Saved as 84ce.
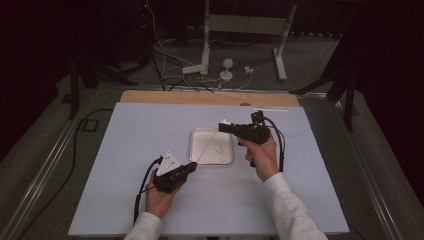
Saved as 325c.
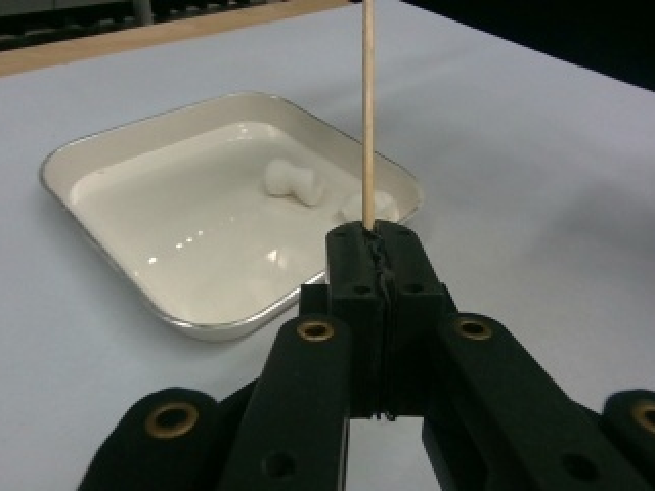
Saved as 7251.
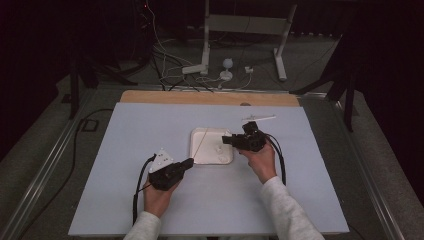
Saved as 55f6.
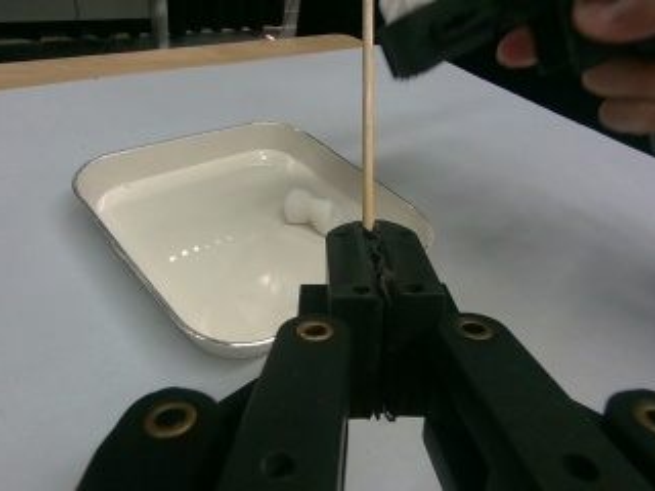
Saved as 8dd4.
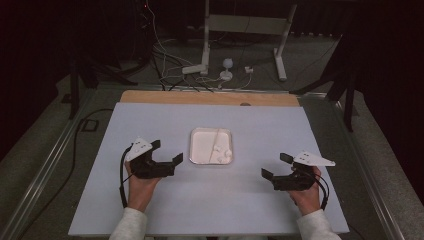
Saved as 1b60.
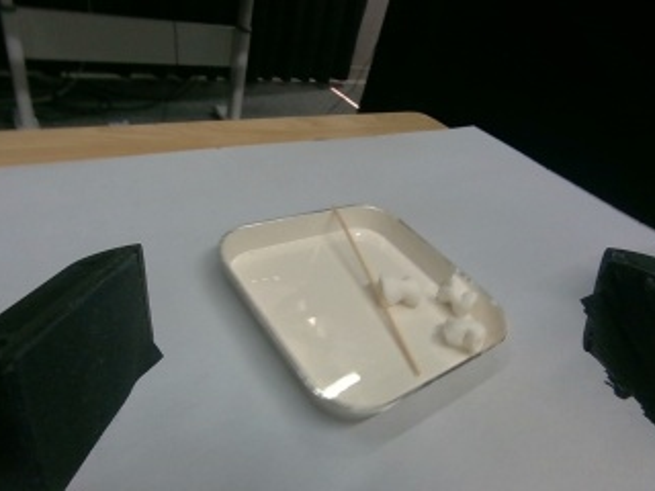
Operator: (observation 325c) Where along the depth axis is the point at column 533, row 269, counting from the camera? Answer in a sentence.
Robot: The range from the camera to the point at column 533, row 269 is 22.7 centimeters.
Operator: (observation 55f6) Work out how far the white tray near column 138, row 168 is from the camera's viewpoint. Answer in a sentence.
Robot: Relative to the camera, the white tray near column 138, row 168 sits at a depth of 25.1 centimeters.
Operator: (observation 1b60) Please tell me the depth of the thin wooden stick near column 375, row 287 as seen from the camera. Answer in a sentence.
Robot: The camera sees the thin wooden stick near column 375, row 287 at a depth of 30.3 centimeters.
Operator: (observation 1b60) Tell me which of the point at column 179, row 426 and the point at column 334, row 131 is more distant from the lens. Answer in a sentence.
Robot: Between the point at column 179, row 426 and the point at column 334, row 131, the one lying at greater depth is the point at column 334, row 131.
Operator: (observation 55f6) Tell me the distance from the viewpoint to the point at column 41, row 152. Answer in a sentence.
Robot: The range from the camera to the point at column 41, row 152 is 26.0 centimeters.
